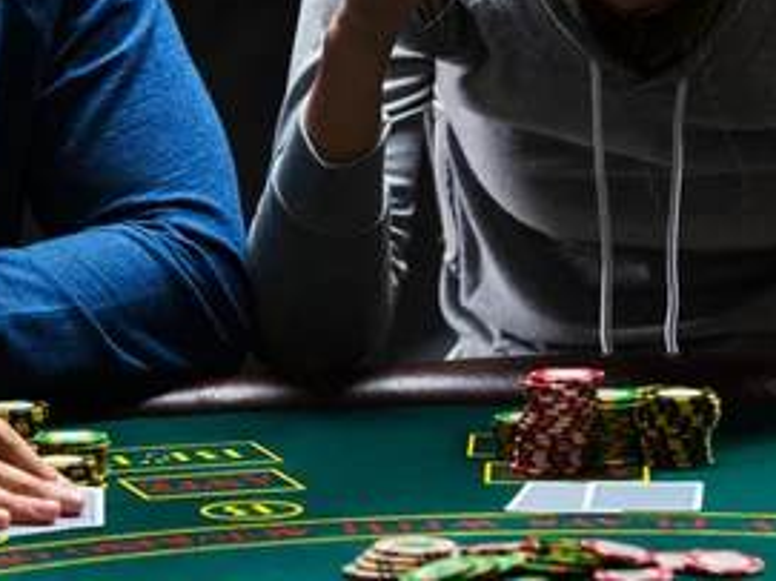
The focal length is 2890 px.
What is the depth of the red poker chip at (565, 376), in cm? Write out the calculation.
Edge pixels: (525, 377), (604, 377)
Physical size: about 7.1 cm
Size in the image = 604 - 525 = 79 px
Depth = focal length * physical size / size in the image = 2890 * 7.1 / 79 = 259.7 cm
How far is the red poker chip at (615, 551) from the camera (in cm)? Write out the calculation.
Edge pixels: (586, 548), (655, 555)
Physical size: about 5.2 cm
Size in the image = sqrt((655 - 586)^2 + (555 - 548)^2) = 69 px
Depth = focal length * physical size / size in the image = 2890 * 5.2 / 69 = 217.8 cm
